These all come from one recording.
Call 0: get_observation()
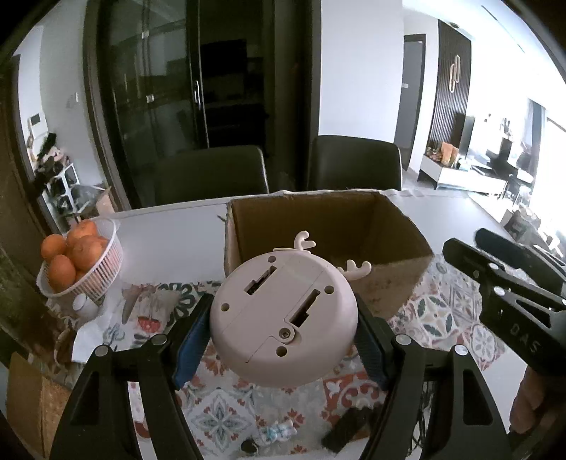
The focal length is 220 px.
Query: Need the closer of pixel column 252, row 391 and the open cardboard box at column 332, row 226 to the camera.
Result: pixel column 252, row 391
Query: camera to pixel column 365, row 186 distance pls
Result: 77.3 centimetres
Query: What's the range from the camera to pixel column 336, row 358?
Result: 8.0 centimetres
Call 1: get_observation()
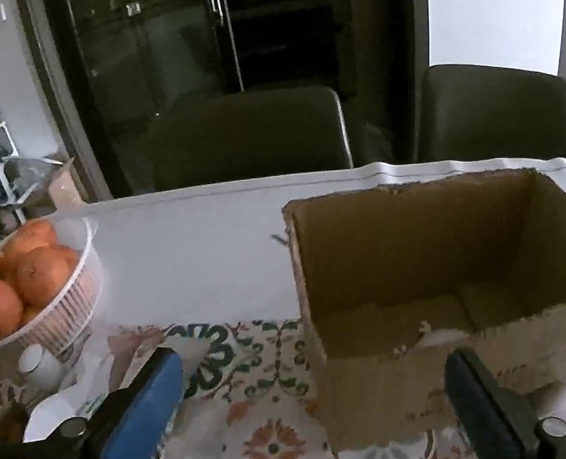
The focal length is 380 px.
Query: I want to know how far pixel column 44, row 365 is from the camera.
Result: 30.8 centimetres
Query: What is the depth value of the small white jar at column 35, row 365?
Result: 29.8 centimetres
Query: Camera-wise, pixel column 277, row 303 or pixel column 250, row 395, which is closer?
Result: pixel column 250, row 395
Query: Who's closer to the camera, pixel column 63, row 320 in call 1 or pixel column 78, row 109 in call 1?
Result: pixel column 63, row 320 in call 1
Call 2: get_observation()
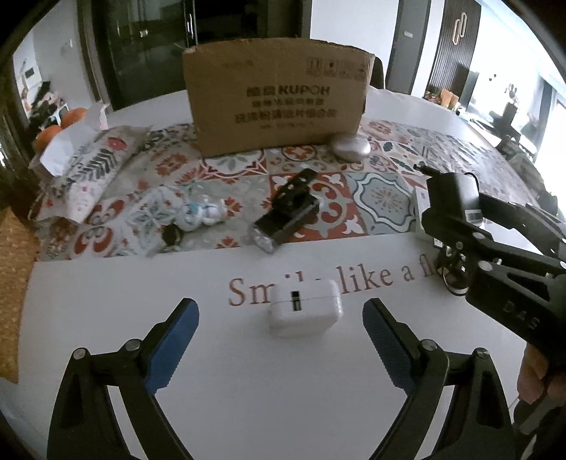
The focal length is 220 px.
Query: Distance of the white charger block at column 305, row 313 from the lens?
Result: 12.2 centimetres
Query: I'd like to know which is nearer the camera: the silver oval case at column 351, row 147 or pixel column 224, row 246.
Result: pixel column 224, row 246
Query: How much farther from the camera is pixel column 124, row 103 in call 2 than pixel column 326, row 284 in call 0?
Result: 101.6 centimetres
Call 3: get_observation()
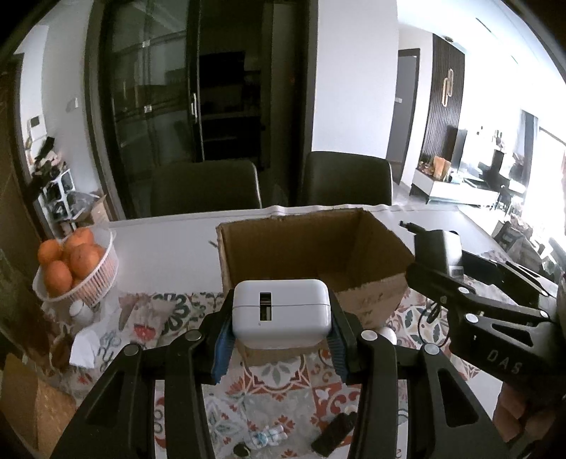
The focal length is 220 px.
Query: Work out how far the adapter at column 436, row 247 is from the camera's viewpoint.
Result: 12.0 centimetres
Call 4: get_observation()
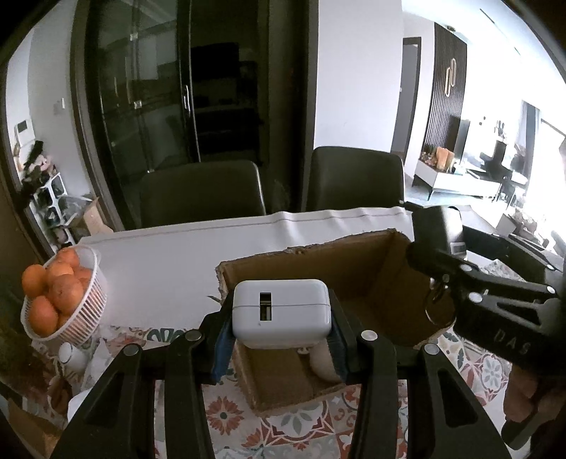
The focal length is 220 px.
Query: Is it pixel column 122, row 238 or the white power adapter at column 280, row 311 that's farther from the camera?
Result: pixel column 122, row 238
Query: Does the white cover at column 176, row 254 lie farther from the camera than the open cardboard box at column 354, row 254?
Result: yes
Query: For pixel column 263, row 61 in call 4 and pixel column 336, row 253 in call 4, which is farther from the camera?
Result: pixel column 263, row 61 in call 4
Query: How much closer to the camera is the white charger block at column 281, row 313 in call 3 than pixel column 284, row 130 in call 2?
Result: 18.2 centimetres
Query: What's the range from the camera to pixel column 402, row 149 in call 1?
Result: 160.3 centimetres
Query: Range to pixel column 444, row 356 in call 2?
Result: 5.5 centimetres
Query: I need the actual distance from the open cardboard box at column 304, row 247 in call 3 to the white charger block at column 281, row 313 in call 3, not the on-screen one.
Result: 27.4 centimetres
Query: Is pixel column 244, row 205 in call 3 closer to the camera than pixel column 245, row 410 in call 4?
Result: no
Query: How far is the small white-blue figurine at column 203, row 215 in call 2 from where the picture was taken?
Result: 19.7 centimetres
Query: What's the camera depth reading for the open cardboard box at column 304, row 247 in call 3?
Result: 35.5 centimetres
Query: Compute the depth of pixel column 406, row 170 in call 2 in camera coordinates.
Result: 27.5 centimetres
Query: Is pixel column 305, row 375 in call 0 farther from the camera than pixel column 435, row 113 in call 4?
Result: no
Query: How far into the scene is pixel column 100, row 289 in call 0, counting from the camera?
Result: 31.6 centimetres
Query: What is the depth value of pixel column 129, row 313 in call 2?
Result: 15.7 centimetres
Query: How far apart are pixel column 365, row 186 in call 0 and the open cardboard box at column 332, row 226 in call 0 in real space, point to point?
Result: 53.3 centimetres
